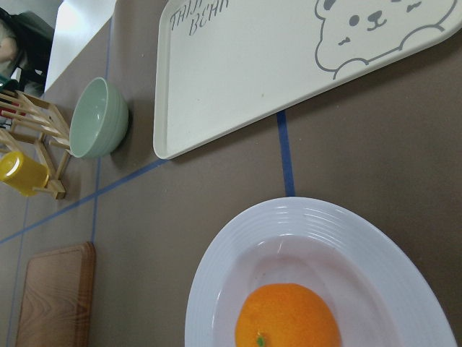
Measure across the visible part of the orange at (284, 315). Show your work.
Real size: about 6.8 cm
Edges: (239, 315), (333, 315)
Size in the image = 333 - 239 = 94 px
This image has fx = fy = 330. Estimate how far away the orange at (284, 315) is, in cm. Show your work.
Distance = focal length * real size / size in the image = 330 * 6.8 / 94 = 23.9 cm
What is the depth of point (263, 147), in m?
0.340
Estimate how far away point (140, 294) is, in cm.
43.2
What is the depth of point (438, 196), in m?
0.223
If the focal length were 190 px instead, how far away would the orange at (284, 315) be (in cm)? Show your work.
Distance = focal length * real size / size in the image = 190 * 6.8 / 94 = 13.7 cm
